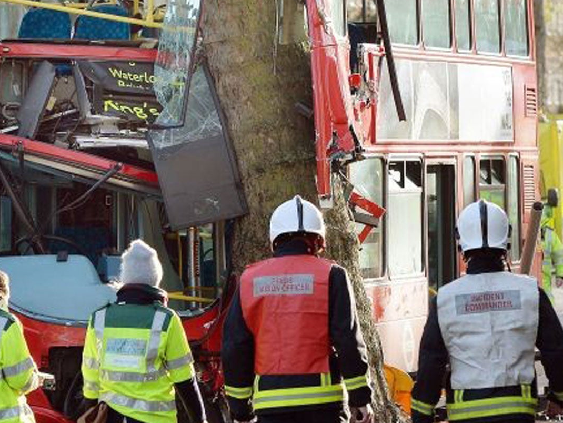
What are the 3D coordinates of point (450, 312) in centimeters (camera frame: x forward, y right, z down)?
(890, 69, 41)

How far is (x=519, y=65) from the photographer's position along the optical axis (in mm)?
19793

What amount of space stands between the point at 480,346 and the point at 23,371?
202cm

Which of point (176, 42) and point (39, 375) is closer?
point (39, 375)

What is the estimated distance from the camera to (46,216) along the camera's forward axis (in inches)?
597

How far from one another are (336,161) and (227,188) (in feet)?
2.50

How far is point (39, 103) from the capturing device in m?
15.2

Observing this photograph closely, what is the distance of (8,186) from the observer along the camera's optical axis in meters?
15.1

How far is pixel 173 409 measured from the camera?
9.36 meters

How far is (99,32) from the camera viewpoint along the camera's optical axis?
15.7m

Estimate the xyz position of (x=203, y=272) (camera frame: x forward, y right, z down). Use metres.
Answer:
(15.08, -0.54, 0.42)

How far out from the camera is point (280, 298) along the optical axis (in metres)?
9.20

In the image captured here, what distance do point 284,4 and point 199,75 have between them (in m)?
0.76

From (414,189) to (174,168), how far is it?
3.46 m

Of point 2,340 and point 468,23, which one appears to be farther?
point 468,23

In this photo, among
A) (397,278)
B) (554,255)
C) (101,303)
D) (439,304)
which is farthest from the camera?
(554,255)

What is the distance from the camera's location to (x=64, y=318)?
579 inches

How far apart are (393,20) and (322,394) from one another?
27.6 ft

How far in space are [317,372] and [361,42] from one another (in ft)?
27.5

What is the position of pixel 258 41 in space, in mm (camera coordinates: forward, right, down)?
(14691, -158, -1147)

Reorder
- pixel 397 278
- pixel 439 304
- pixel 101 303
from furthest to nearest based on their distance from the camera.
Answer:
1. pixel 397 278
2. pixel 101 303
3. pixel 439 304

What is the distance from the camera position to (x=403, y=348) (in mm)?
17345

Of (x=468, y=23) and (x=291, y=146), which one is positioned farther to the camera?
(x=468, y=23)
